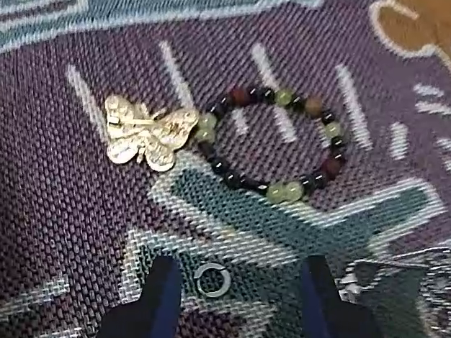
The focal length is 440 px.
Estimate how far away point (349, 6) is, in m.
0.266
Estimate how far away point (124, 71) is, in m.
0.205
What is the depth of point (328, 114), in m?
0.208
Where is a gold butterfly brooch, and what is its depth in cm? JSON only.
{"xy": [134, 131], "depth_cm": 18.4}
